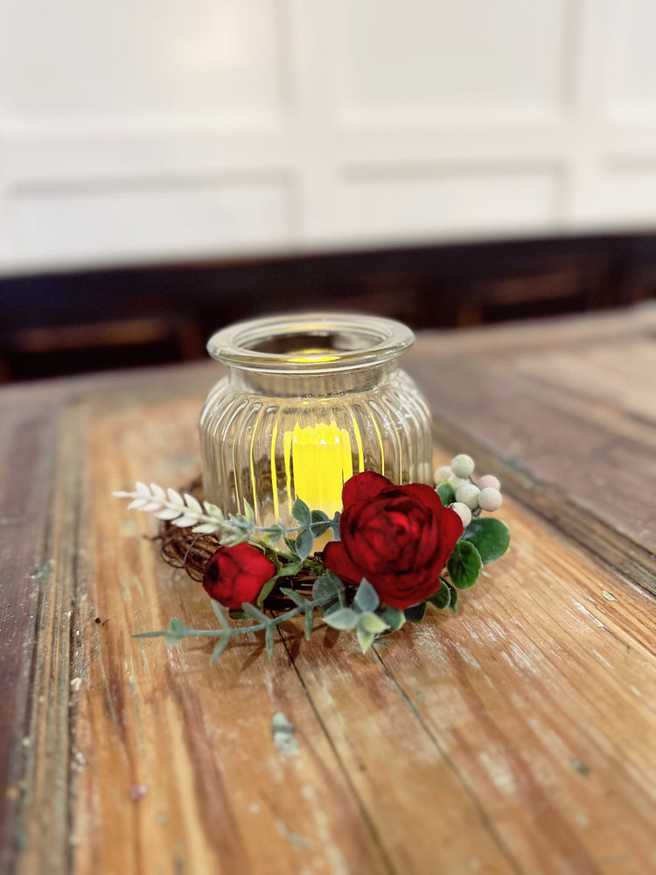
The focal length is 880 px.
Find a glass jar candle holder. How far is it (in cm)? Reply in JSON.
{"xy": [310, 413], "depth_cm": 41.3}
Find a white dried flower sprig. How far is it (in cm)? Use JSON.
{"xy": [202, 515], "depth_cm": 36.2}
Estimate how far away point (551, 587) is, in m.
0.40
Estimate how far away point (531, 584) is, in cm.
40.5
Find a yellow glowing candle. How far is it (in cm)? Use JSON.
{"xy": [317, 465], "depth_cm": 41.2}
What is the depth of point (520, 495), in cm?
48.9
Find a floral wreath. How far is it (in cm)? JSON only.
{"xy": [348, 569], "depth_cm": 34.9}
